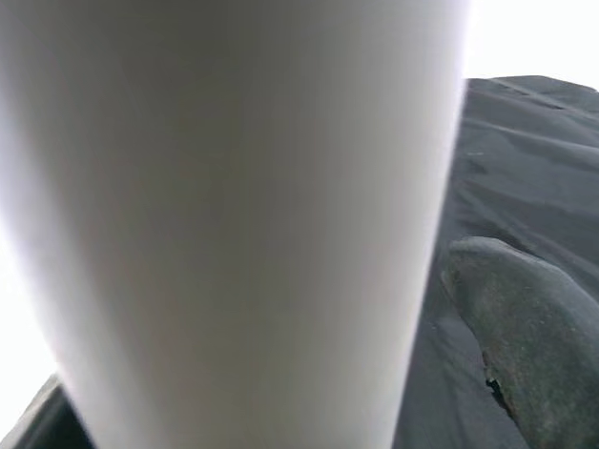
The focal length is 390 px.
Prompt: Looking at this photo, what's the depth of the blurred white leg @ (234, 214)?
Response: Roughly 41 millimeters

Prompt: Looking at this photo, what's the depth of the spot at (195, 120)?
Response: Roughly 38 millimeters

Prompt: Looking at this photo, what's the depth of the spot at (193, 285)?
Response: Roughly 43 millimeters

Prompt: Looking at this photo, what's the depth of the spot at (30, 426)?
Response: Roughly 48 millimeters

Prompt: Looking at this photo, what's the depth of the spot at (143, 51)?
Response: Roughly 36 millimeters

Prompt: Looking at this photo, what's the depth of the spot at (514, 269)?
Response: Roughly 67 millimeters

